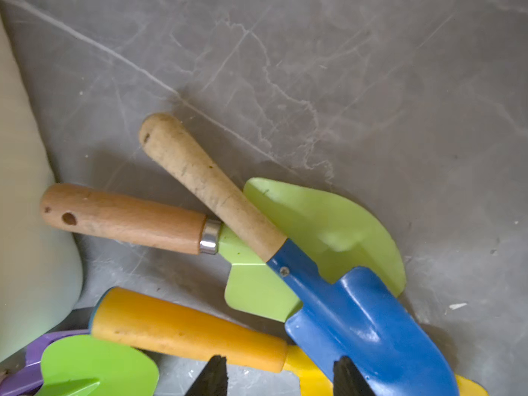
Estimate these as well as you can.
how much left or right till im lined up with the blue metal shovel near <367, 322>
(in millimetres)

right by 46 mm

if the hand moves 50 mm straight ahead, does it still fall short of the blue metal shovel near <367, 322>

no

